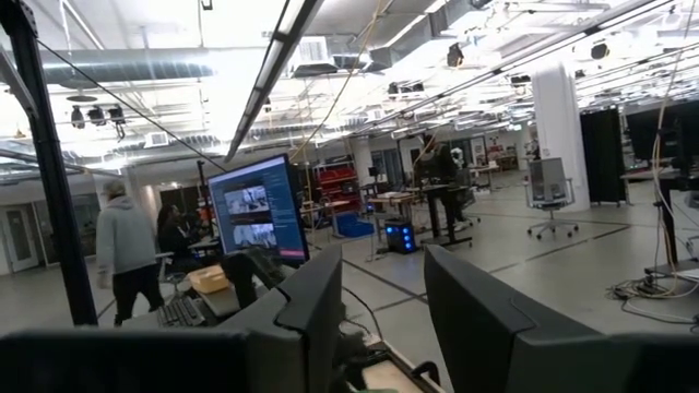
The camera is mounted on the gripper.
Is it the case that the point at (381, 286) lies farther from the camera than the point at (398, 310)? Yes or no?
yes
how far is it the point at (381, 286) to the point at (398, 310)
Use m.
0.68 meters
Distance of the point at (105, 25) relative to the point at (101, 128), in m?
2.30 meters
What's the spatial distance between the point at (397, 145) and the point at (544, 95), in m?
2.35 meters
Which is nearer to us in this shot, the point at (105, 25) or the point at (656, 218)?
the point at (105, 25)
I'd like the distance from the camera to the point at (101, 128). Use m.
5.05 meters
